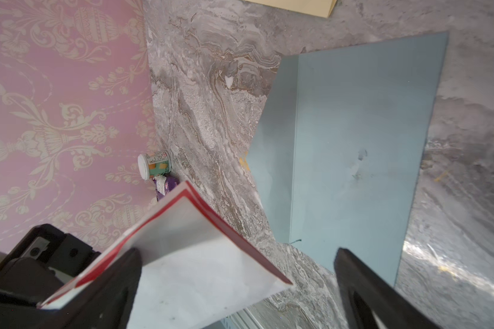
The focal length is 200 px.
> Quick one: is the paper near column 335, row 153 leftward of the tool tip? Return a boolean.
false
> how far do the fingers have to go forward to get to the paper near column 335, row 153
Around 0.117 meters to go.
